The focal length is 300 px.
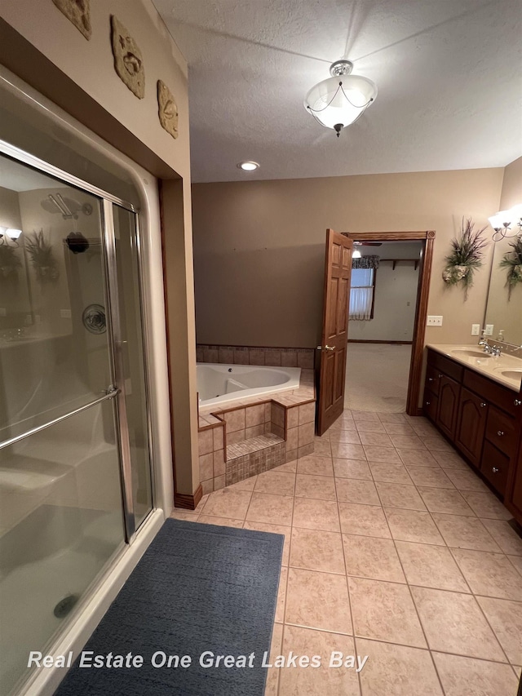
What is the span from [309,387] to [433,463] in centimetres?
120

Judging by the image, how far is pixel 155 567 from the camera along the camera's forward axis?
60.7 inches

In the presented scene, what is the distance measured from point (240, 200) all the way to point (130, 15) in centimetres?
225

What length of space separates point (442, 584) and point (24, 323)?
2.40 meters

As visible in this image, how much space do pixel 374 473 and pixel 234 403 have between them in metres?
1.23

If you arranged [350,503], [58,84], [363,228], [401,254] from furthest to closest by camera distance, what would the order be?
[401,254] → [363,228] → [350,503] → [58,84]

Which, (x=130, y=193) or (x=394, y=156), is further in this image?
(x=394, y=156)

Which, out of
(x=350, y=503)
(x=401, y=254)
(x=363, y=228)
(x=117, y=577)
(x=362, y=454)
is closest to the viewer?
(x=117, y=577)

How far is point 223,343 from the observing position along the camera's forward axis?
361cm

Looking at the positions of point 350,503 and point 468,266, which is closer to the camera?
point 350,503

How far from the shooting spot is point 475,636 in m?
1.24

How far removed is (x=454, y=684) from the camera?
1085 mm

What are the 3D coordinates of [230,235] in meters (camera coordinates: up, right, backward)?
(1.27, -0.34, -3.41)

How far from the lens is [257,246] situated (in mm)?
3385

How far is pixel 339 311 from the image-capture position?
310 centimetres

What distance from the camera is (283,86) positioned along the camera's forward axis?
1792 mm

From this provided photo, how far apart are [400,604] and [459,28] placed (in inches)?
104

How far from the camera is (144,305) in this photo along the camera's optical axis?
1604mm

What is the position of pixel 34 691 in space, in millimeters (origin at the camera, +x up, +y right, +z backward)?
(-1113, -733, -979)

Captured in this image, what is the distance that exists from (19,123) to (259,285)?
2.51 meters

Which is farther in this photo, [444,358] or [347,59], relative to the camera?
[444,358]

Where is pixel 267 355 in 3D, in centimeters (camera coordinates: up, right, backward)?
(-9, 7, -354)

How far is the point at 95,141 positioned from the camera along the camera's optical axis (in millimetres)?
1178
